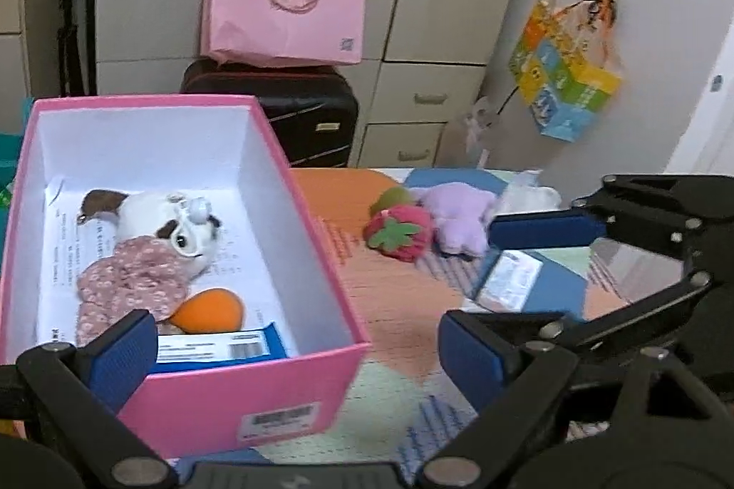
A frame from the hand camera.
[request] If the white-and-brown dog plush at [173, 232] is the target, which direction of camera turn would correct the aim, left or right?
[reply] left
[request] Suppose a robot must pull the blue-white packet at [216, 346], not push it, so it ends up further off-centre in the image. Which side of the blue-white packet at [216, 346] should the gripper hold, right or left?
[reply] left
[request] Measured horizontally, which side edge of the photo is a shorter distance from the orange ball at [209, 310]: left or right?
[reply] left
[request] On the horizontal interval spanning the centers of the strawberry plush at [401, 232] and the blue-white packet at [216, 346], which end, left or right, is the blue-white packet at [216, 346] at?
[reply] left
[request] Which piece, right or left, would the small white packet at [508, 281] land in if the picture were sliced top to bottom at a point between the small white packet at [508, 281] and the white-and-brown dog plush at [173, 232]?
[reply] right
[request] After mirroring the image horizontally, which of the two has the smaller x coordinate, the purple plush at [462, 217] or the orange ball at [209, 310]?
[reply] the purple plush
